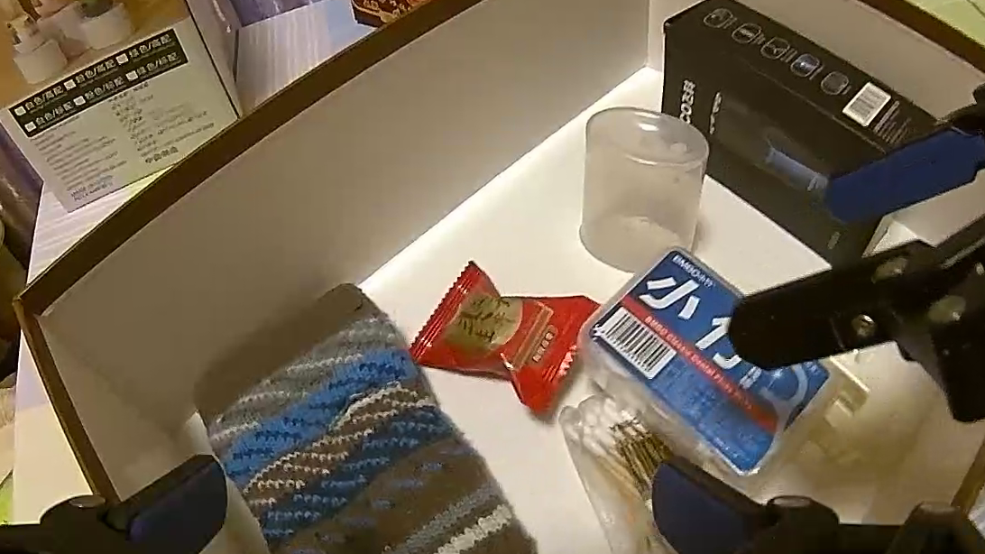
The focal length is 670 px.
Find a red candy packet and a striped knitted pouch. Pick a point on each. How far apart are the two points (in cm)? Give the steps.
Red candy packet: at (503, 341), depth ≈ 25.5 cm
Striped knitted pouch: at (359, 449), depth ≈ 24.7 cm
Difference in the image plane ≈ 6.8 cm
Depth difference = 25.5 − 24.7 = 0.8 cm
Distance = √(difference in the image plane² + depth difference²) = √(6.8² + 0.8²) = 6.8 cm
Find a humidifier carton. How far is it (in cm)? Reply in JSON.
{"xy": [79, 34], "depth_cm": 30.3}
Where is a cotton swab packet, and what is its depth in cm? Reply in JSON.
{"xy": [621, 458], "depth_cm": 23.3}
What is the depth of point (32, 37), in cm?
29.1
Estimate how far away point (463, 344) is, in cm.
27.0
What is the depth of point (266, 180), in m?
0.24
